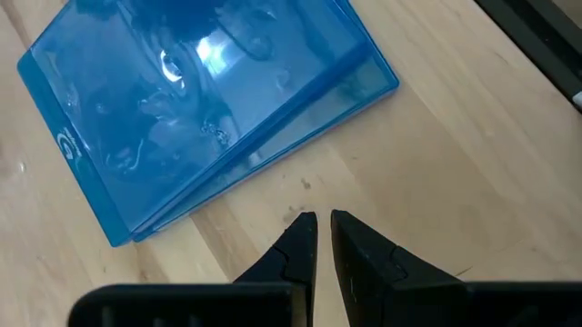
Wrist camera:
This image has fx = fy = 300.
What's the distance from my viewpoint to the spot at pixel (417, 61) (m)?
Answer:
It's roughly 0.148 meters from the lens.
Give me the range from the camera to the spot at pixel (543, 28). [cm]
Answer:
Close to 13.2 centimeters.
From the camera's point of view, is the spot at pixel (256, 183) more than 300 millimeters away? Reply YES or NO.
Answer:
NO.
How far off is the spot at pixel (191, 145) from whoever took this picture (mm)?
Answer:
That's 165 millimeters.
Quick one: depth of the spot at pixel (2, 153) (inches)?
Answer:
Approximately 9.0 inches.
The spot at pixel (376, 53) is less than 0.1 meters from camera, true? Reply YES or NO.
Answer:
NO.
